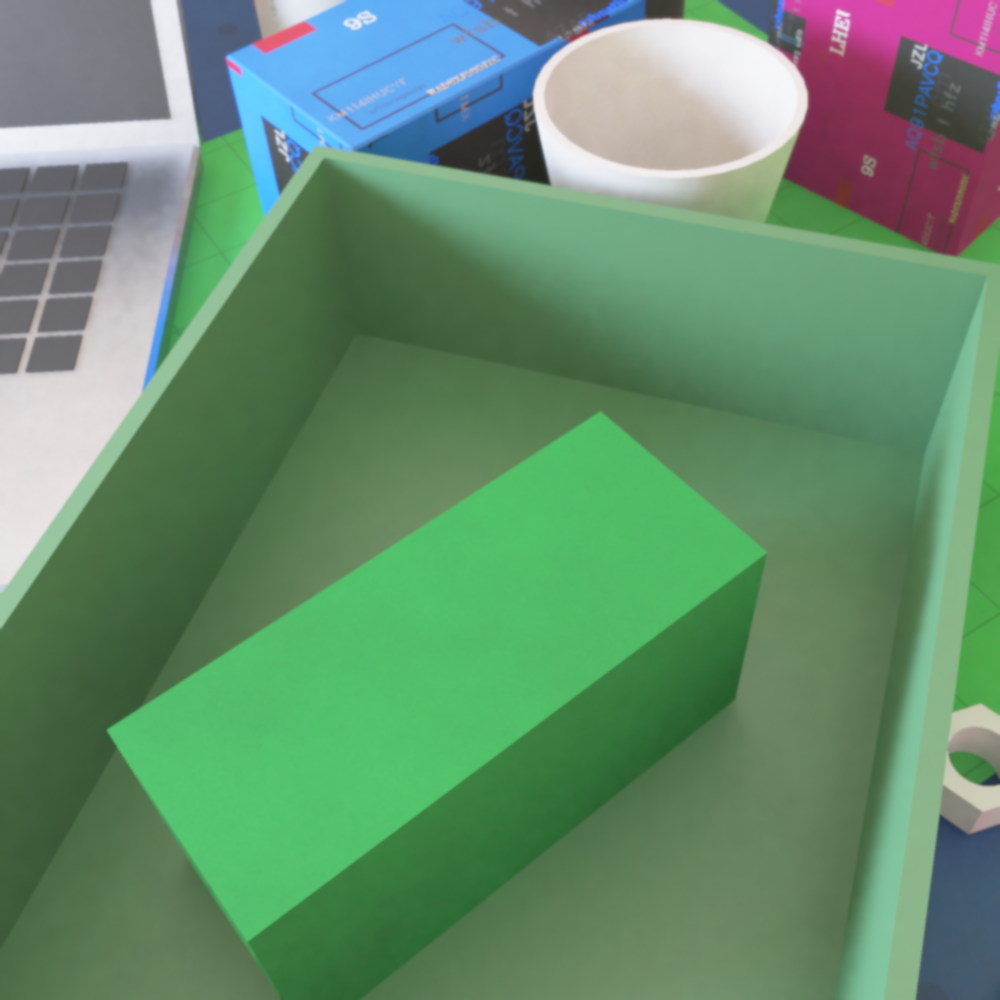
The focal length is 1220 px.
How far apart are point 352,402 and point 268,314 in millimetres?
55

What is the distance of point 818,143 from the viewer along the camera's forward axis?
44.3 cm

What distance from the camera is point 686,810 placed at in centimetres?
30.7

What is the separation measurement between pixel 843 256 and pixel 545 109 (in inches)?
4.08

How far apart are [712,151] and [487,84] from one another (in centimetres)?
8.2

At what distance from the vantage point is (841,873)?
0.29 m

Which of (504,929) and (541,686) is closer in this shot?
(541,686)

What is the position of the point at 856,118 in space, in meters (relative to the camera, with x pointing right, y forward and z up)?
(0.124, 0.424, 0.133)

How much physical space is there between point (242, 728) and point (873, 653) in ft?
0.57

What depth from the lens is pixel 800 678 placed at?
1.079 feet

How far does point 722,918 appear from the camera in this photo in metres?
0.29

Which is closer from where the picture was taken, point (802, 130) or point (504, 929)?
point (504, 929)

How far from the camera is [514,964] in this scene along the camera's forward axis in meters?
0.29

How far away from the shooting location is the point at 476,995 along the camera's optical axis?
0.924 ft

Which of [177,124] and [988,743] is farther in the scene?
[177,124]

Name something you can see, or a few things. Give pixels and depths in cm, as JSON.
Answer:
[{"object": "cup", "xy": [671, 116], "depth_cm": 41.7}]

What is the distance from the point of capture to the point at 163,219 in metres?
0.45

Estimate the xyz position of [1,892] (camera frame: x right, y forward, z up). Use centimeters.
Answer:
(-11.7, 28.8, -9.2)
